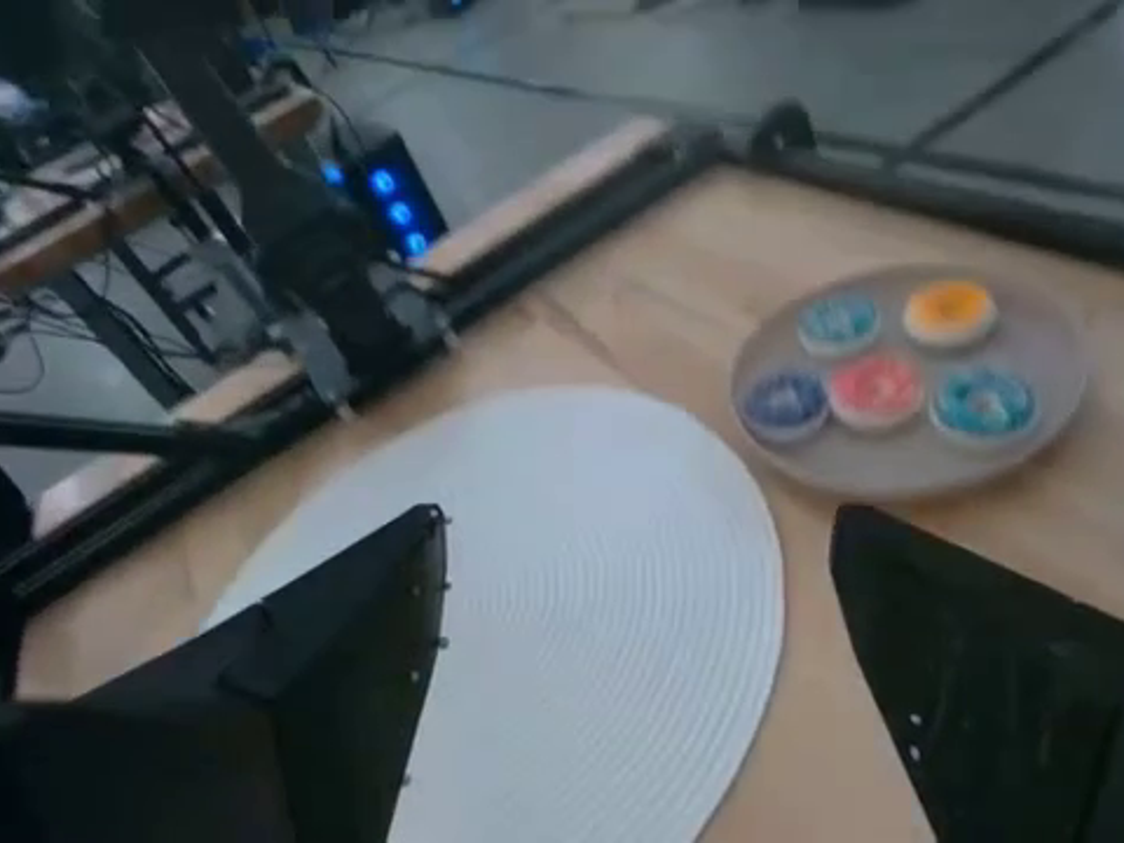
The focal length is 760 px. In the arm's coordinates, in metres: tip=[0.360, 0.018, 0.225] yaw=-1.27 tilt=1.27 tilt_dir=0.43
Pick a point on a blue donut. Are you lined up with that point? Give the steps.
Blue donut: at (982, 396)
Going straight down, the gripper lands: below the image
Offset right in the image ≈ 0.129 m
Offset up in the image ≈ 0.242 m
Image right, in the arm's axes = (cos(yaw), sin(yaw)) = (cos(-1.27), sin(-1.27)) = (0.296, -0.955)
Image up, in the arm's axes = (-sin(yaw), cos(yaw)) = (0.955, 0.296)
Move = offset right × image right + offset up × image up = 0.129 × (0.296, -0.955) + 0.242 × (0.955, 0.296) = (0.269, -0.052) m
New position = tip + move = (0.360, 0.018) + (0.269, -0.052) = (0.629, -0.034) m
Length of the move = √(0.269² + (-0.052)²) = 0.274 m
Lined up (within 0.02 m)? 0.274 ≥ 0.02, so no
